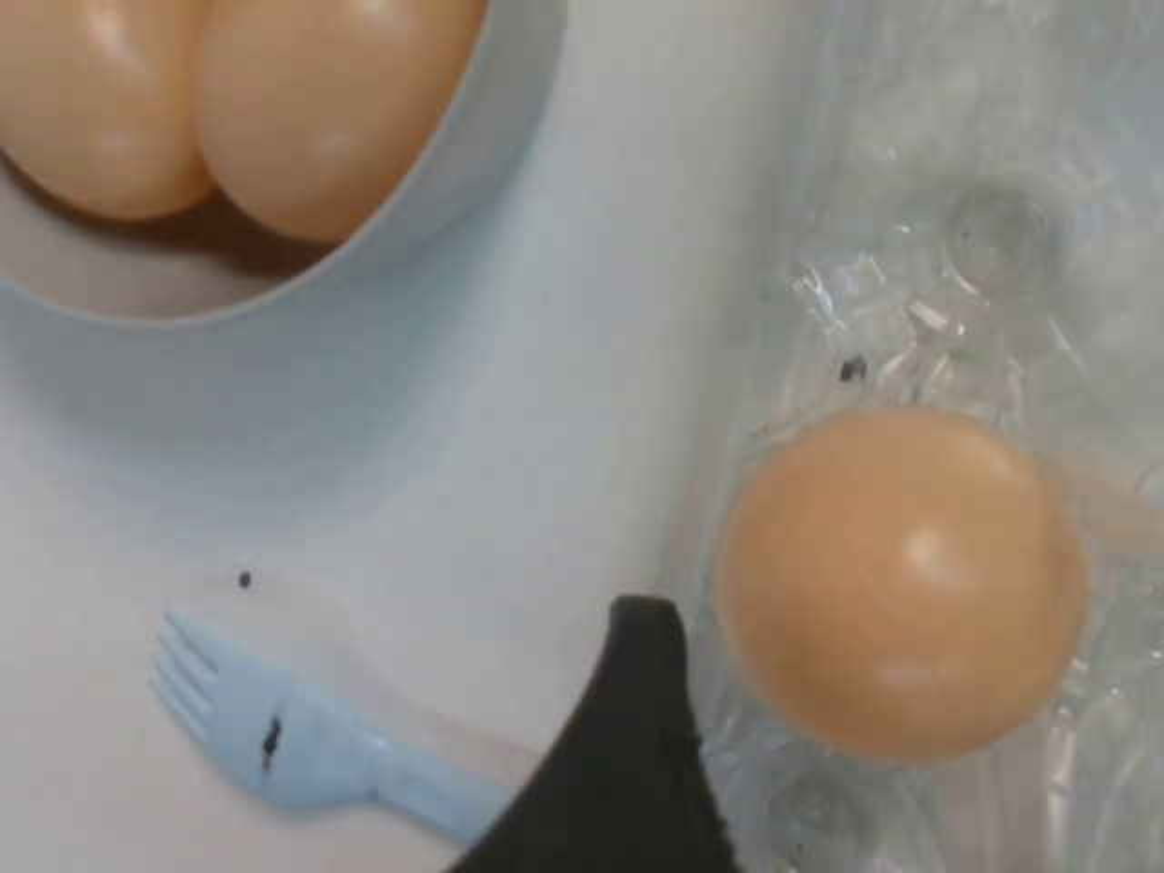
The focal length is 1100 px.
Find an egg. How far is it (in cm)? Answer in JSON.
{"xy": [903, 568], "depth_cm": 13.4}
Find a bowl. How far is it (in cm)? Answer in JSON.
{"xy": [204, 264], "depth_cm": 19.6}
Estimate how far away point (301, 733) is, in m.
0.21
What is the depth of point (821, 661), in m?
0.14
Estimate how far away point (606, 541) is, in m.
0.20
